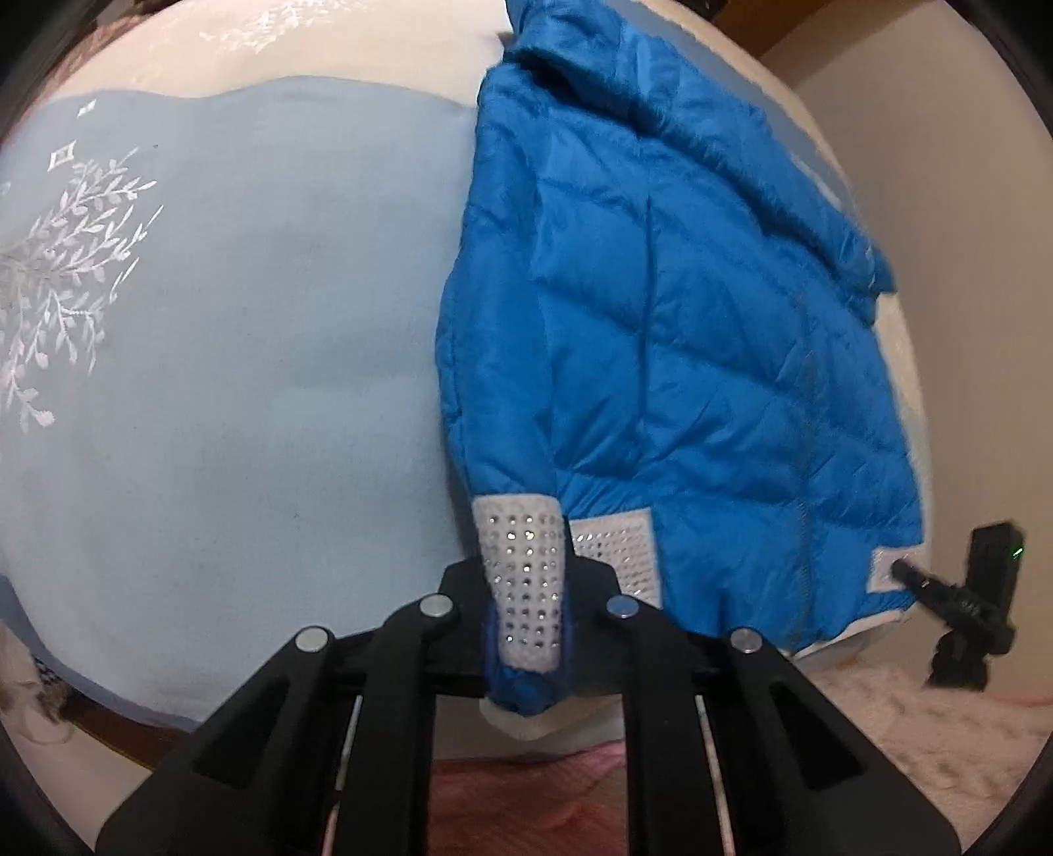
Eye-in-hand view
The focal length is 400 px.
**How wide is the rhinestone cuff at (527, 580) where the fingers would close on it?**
17 millimetres

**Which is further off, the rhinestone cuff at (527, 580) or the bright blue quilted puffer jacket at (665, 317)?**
the bright blue quilted puffer jacket

